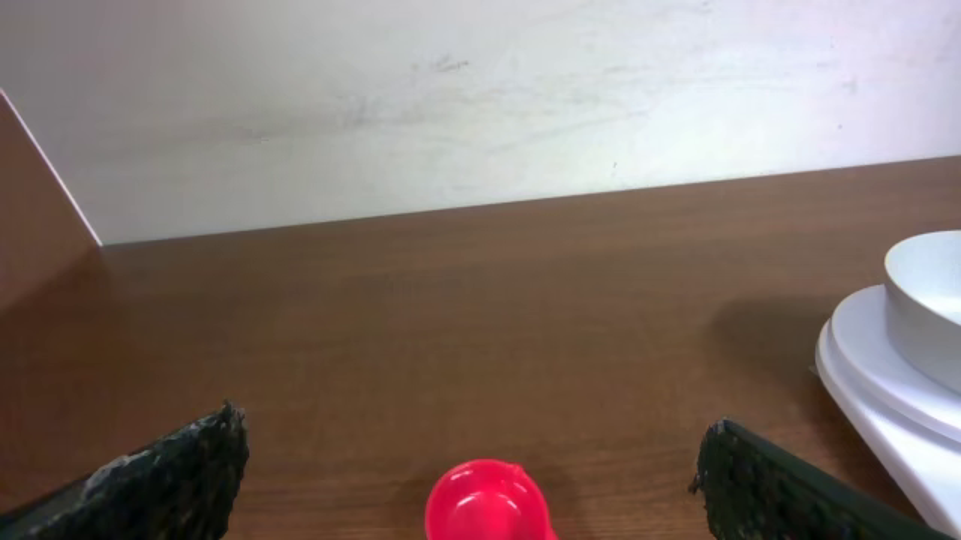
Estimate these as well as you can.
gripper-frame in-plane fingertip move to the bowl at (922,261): right by 0.264 m / down by 0.049 m
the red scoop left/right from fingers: right by 0.003 m
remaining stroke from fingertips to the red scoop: 0.100 m
